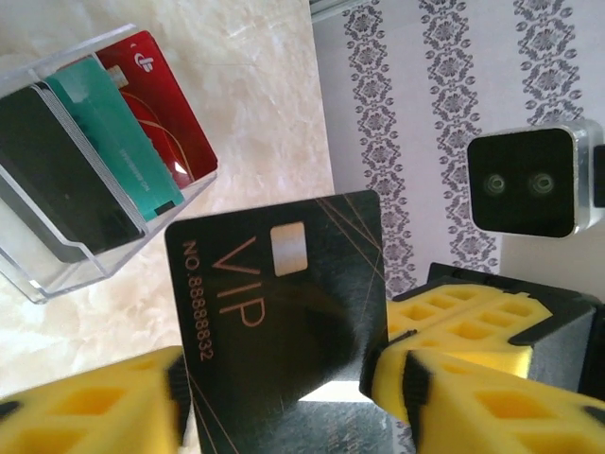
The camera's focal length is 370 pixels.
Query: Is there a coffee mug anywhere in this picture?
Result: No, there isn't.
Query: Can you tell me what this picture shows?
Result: Yellow and black gripper fingers are by a black card with a chip, near a clear box of cards on a marble-look surface, with a patterned cloth or paper and a small dark device to the side.
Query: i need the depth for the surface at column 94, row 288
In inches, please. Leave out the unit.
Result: 9.4
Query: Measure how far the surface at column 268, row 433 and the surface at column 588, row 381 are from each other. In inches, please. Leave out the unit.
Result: 4.4
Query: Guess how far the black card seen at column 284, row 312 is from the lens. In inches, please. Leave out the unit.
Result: 3.4
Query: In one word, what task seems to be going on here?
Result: Sorting
